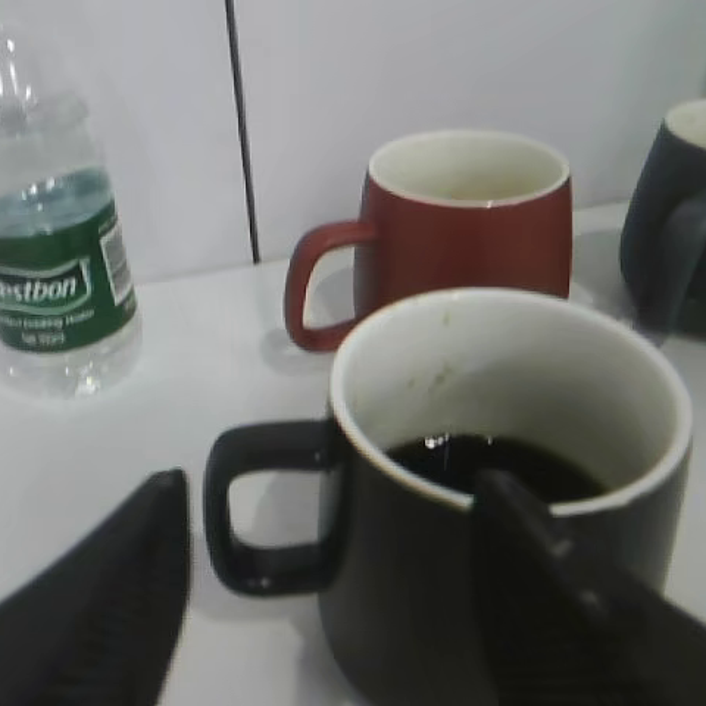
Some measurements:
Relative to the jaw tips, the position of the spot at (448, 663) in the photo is lower.
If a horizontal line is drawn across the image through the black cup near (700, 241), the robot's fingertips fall below it.
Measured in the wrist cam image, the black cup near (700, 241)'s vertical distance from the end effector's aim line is 0.5 centimetres up.
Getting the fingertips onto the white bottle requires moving 10.7 centimetres to the left, 3.8 centimetres up and 16.1 centimetres forward.
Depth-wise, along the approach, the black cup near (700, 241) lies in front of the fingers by 16.7 centimetres.
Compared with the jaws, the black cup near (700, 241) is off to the right.
